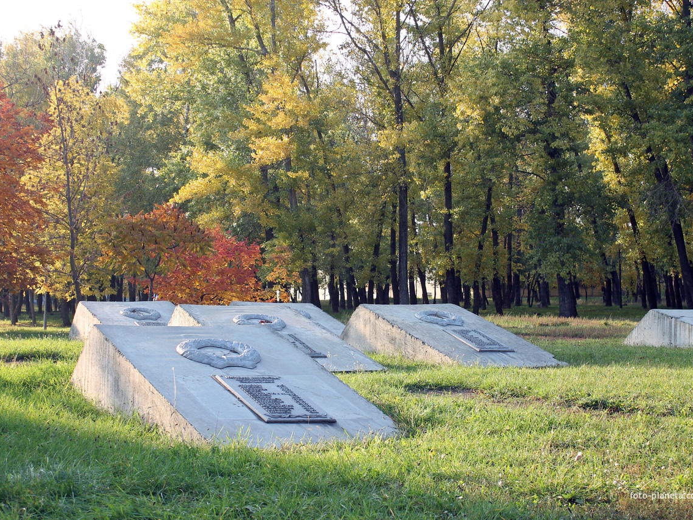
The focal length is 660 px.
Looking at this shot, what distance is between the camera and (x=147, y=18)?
27.4 m

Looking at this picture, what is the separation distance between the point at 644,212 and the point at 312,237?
41.1ft

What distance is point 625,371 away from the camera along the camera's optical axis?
978 centimetres

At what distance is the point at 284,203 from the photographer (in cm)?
2880

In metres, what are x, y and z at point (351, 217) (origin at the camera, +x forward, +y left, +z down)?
(29.63, -0.22, -1.91)

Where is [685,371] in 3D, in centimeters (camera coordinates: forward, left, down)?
(985, -503, 164)

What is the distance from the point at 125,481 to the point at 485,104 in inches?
752

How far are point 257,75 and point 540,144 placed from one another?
1161cm

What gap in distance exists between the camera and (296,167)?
25.1 meters

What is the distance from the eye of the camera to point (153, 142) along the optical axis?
33308 mm

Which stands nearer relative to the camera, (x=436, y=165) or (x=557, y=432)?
(x=557, y=432)

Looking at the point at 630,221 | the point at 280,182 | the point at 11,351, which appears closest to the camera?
the point at 11,351

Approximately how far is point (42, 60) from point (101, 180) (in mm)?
11669

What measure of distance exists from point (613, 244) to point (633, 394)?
2642 centimetres

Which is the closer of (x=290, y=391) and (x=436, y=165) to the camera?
(x=290, y=391)

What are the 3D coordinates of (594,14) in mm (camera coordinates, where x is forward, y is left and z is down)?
(20705, -7726, -7661)

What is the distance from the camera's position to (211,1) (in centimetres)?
2514

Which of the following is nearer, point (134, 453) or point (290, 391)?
point (134, 453)

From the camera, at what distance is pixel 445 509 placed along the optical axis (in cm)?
423

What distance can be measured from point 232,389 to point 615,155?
60.6 feet

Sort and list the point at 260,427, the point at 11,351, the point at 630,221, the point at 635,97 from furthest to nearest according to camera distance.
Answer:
the point at 630,221 > the point at 635,97 > the point at 11,351 > the point at 260,427

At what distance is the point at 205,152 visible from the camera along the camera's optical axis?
87.8 feet

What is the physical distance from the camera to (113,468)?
14.9ft
